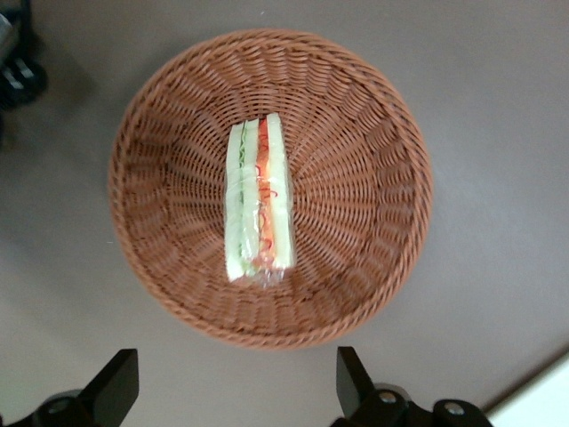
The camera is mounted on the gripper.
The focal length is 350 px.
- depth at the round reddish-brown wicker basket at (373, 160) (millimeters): 337
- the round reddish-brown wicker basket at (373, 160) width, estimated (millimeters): 288
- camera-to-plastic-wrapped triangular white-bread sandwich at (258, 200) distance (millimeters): 266
